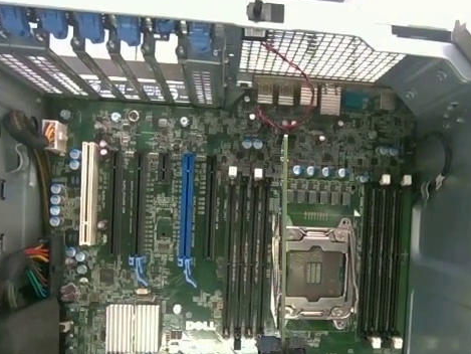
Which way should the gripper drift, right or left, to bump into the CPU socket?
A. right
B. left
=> A. right
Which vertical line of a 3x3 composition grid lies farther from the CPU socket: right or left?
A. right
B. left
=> B. left
